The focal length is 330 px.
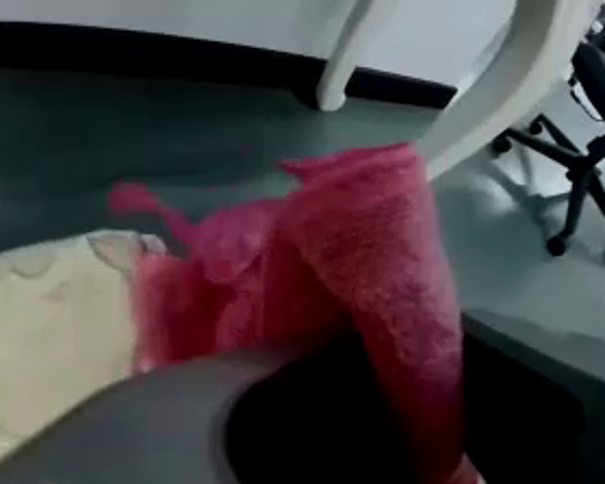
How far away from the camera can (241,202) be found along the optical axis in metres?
0.627

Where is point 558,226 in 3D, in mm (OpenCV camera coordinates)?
(829, -6, 872)

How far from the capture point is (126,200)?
567 mm

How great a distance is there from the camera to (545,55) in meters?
0.222

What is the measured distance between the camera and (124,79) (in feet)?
2.115

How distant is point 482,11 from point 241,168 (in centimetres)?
68.8

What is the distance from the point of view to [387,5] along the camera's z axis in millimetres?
490

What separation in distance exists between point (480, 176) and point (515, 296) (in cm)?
37.2

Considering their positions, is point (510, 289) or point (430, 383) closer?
point (430, 383)

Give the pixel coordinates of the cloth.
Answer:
(350,263)

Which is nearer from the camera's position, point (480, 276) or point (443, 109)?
point (480, 276)

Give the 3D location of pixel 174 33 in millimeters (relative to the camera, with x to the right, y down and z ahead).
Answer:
(-284, -389, 590)

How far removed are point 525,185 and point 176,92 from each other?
1.054 m

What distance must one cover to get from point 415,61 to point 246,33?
1.442 feet

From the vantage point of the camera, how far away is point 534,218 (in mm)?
854

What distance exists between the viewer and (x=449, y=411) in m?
0.085

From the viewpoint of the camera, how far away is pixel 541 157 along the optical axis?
102.0 centimetres

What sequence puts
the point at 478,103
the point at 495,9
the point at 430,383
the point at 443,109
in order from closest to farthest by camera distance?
the point at 430,383, the point at 478,103, the point at 495,9, the point at 443,109
